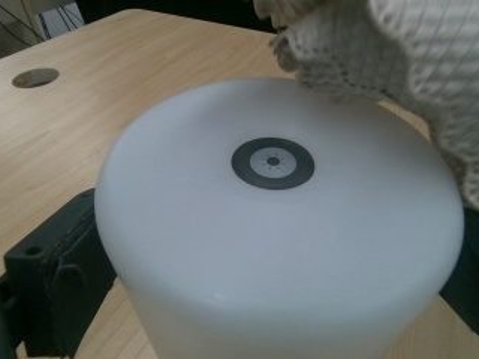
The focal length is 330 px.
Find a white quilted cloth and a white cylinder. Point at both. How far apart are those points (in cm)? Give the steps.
White quilted cloth: at (442, 56), depth ≈ 6.3 cm
White cylinder: at (285, 265), depth ≈ 5.3 cm
Offset across the image ≈ 5.0 cm
Depth offset = 6.3 - 5.3 = 1.0 cm
Straight-line distance = sqrt(offset across the image^2 + depth offset^2) = sqrt(5.0^2 + 1.0^2) = 5.1 cm
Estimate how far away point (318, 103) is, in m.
0.083
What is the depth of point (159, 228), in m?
0.058
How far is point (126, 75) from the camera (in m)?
0.368
